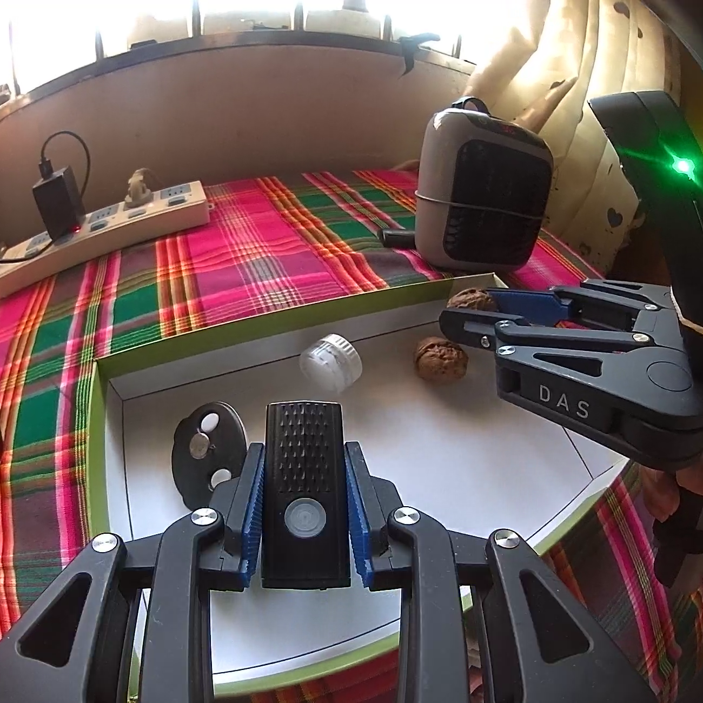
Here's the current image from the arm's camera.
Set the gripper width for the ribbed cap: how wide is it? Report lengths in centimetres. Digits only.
2.5
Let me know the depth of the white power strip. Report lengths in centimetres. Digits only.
25.3
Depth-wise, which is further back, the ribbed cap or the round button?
ribbed cap
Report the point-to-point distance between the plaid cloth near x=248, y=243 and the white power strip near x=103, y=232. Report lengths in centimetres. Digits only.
14.3
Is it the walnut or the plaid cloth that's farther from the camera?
plaid cloth
